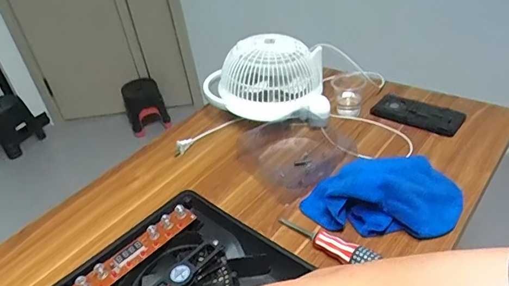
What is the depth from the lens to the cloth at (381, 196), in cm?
62.5
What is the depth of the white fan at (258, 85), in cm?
90.2
